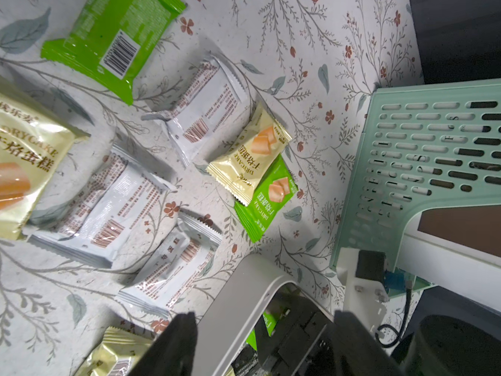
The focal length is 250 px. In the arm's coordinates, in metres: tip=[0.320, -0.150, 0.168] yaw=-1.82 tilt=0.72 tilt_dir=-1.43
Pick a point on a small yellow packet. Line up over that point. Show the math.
Small yellow packet: at (115, 357)
Going straight down, the gripper lands at: (146, 215)
Error right in the image ≈ -0.037 m
Error up in the image ≈ -0.095 m
Image right, in the arm's axes = (cos(yaw), sin(yaw)) = (cos(-1.82), sin(-1.82)) = (-0.247, -0.969)
Image up, in the arm's axes = (-sin(yaw), cos(yaw)) = (0.969, -0.247)
Move = error right * image right + error up * image up = -0.037 * (-0.247, -0.969) + (-0.095) * (0.969, -0.247) = (-0.083, 0.059) m
New position = tip + move = (0.320, -0.150) + (-0.083, 0.059) = (0.237, -0.091) m
Distance to move = sqrt((-0.083)^2 + 0.059^2) = 0.102 m
Lined up already (within 0.02 m)? 0.102 >= 0.02, so no
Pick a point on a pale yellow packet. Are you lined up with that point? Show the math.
Pale yellow packet: at (240, 169)
Going straight down, the gripper lands at: (146, 215)
Error right in the image ≈ 0.080 m
Error up in the image ≈ 0.031 m
Image right, in the arm's axes = (cos(yaw), sin(yaw)) = (cos(-1.82), sin(-1.82)) = (-0.247, -0.969)
Image up, in the arm's axes = (-sin(yaw), cos(yaw)) = (0.969, -0.247)
Move = error right * image right + error up * image up = 0.080 * (-0.247, -0.969) + 0.031 * (0.969, -0.247) = (0.010, -0.085) m
New position = tip + move = (0.320, -0.150) + (0.010, -0.085) = (0.330, -0.235) m
Distance to move = sqrt(0.010^2 + (-0.085)^2) = 0.086 m
Lined up (within 0.02 m)? 0.086 >= 0.02, so no
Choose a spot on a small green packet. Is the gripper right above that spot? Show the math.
Small green packet: at (275, 191)
Going straight down, the gripper lands at: (146, 215)
Error right in the image ≈ 0.126 m
Error up in the image ≈ 0.002 m
Image right, in the arm's axes = (cos(yaw), sin(yaw)) = (cos(-1.82), sin(-1.82)) = (-0.247, -0.969)
Image up, in the arm's axes = (-sin(yaw), cos(yaw)) = (0.969, -0.247)
Move = error right * image right + error up * image up = 0.126 * (-0.247, -0.969) + 0.002 * (0.969, -0.247) = (-0.029, -0.123) m
New position = tip + move = (0.320, -0.150) + (-0.029, -0.123) = (0.291, -0.273) m
Distance to move = sqrt((-0.029)^2 + (-0.123)^2) = 0.126 m
Lined up (within 0.02 m)? 0.126 >= 0.02, so no
